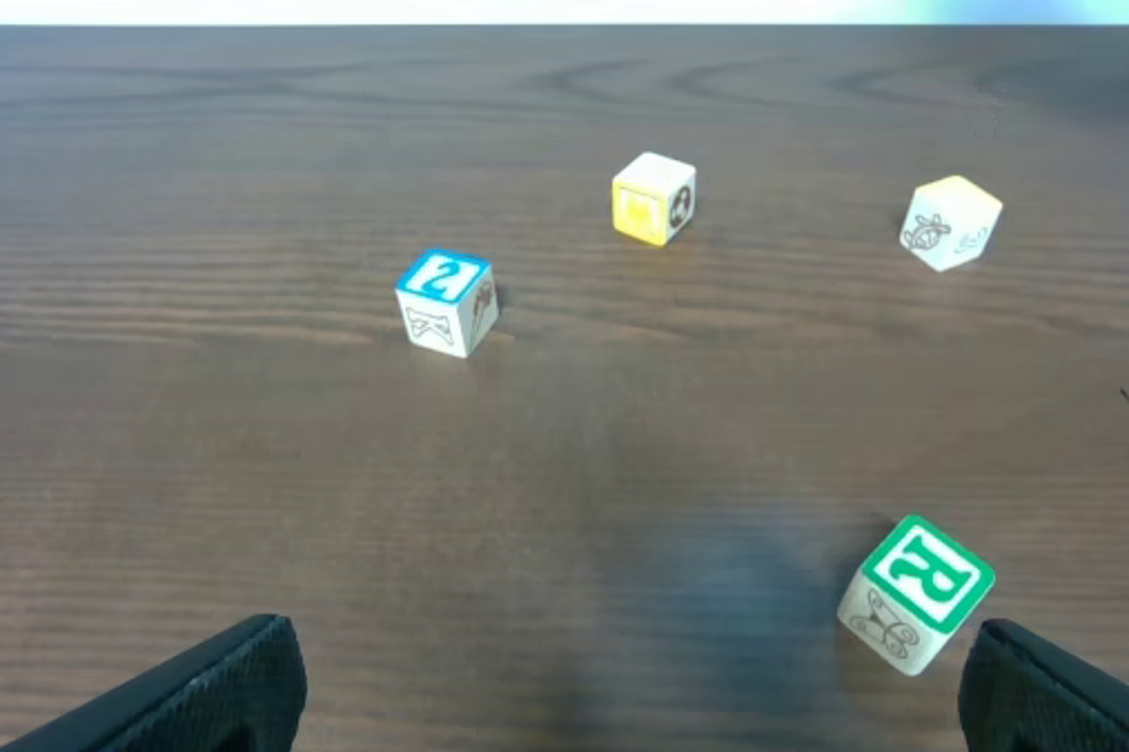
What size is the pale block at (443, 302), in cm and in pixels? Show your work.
Physical span ≈ 4.3 cm
Opposite edges: (397, 293), (498, 313)
Span in pixels = sqrt((498 - 397)^2 + (313 - 293)^2) = 103 px
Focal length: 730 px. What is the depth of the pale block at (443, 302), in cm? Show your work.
Depth = focal length * physical span / span in pixels = 730 * 4.3 / 103 = 30.5 cm
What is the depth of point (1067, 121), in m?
0.452
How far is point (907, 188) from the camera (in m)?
0.398
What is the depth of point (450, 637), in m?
0.225
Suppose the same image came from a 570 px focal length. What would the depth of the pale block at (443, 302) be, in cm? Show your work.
Depth = focal length * physical span / span in pixels = 570 * 4.3 / 103 = 23.8 cm
